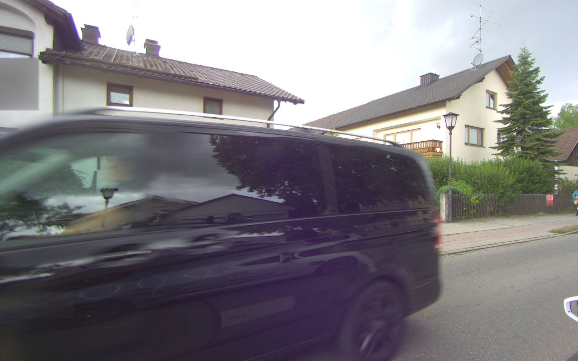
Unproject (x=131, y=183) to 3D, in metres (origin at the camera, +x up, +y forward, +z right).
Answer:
(0.00, 1.66, -0.89)

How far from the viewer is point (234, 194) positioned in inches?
86.1

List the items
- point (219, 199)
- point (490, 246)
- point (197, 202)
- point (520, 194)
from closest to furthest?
point (197, 202) → point (219, 199) → point (490, 246) → point (520, 194)

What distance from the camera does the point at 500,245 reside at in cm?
754

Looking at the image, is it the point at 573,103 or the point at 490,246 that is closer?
the point at 490,246

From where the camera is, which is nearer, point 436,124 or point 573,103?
point 436,124

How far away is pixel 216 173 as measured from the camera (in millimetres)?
2823

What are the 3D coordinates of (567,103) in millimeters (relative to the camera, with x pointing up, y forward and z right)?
(10448, 40554, 37733)

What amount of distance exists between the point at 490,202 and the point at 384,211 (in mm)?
14313

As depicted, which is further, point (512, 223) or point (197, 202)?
point (512, 223)

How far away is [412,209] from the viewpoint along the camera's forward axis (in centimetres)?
267

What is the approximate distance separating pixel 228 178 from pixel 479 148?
2385cm

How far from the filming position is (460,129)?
66.4 feet

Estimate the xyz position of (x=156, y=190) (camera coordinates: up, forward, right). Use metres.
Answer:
(-0.04, 1.68, -0.76)

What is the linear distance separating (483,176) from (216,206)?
1546 cm

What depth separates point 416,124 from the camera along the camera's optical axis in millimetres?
21781

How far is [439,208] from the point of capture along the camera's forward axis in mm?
2737

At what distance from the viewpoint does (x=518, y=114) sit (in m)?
18.4

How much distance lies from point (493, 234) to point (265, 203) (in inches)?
372

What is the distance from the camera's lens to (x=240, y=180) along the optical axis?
241 cm

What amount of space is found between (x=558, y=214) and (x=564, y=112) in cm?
3652

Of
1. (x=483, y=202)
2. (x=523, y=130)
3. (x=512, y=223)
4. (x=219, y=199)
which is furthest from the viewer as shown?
(x=523, y=130)

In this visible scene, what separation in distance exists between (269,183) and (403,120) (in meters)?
22.2
